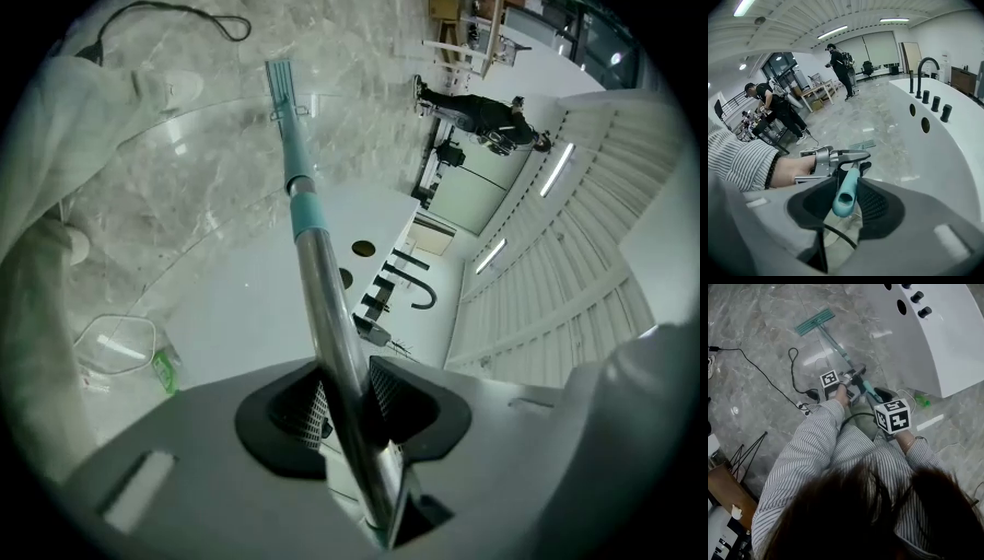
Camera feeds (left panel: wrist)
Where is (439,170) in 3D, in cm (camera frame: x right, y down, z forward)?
(267.3, -322.4, 406.8)

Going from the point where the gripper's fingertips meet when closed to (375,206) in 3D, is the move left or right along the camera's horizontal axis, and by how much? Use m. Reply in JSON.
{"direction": "right", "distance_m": 0.150}

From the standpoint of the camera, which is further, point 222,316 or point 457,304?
point 457,304

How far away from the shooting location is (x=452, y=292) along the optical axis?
462.4 centimetres

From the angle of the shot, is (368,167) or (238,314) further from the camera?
(368,167)

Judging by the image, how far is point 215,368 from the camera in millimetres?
393

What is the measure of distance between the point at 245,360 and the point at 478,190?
6148 millimetres

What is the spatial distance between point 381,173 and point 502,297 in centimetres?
350.2

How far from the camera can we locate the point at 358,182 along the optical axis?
1.135 meters

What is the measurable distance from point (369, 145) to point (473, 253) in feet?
19.065

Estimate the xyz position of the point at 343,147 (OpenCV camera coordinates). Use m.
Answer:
(-0.037, -0.857, 0.906)

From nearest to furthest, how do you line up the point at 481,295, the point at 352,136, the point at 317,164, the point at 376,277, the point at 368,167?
the point at 376,277 → the point at 317,164 → the point at 352,136 → the point at 368,167 → the point at 481,295

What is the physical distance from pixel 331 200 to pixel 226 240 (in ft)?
2.041

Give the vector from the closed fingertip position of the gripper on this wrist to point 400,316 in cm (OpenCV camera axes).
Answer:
(131.1, 92.9, 398.5)

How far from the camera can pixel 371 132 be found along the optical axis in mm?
1064

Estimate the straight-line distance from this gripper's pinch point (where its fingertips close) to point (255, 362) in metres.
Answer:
0.475

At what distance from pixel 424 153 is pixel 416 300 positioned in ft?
13.232

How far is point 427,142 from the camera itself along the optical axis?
329.1 centimetres

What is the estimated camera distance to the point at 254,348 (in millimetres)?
449

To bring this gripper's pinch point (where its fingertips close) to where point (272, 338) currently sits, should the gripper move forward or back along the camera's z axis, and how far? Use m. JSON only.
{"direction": "forward", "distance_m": 0.365}

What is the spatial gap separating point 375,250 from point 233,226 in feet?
2.021

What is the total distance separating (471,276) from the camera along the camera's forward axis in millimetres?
4652

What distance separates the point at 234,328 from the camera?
1.553 ft

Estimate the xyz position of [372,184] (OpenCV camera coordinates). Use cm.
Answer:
(17.1, -71.3, 113.9)

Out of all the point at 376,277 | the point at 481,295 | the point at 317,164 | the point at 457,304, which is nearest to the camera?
the point at 376,277

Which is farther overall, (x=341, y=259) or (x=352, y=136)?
(x=352, y=136)

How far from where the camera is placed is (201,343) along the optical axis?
0.423m
